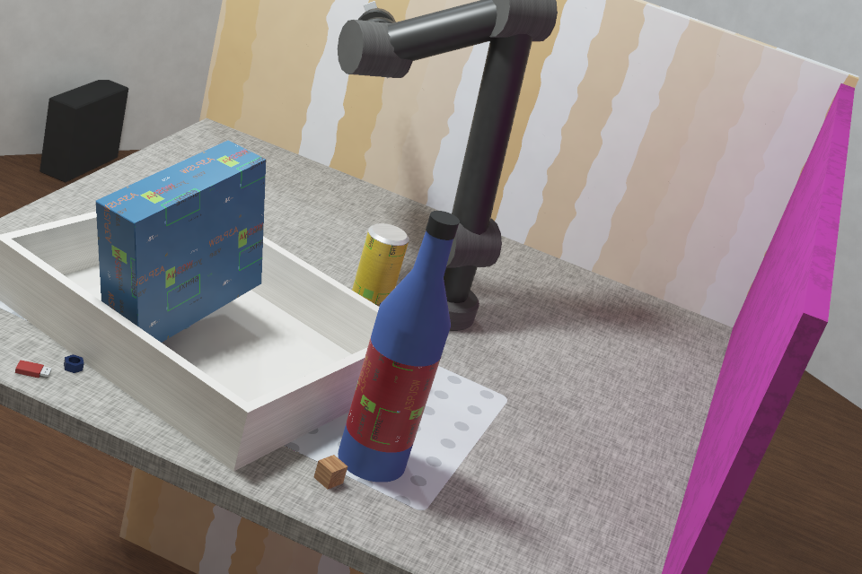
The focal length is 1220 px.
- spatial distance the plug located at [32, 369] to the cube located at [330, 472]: 0.34 m
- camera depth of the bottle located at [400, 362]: 1.24 m
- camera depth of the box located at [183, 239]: 1.34 m
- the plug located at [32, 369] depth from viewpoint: 1.31 m
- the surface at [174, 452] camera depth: 1.26 m
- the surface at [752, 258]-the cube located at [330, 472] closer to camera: the cube located at [330, 472]
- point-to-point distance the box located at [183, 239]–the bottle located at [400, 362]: 0.29 m
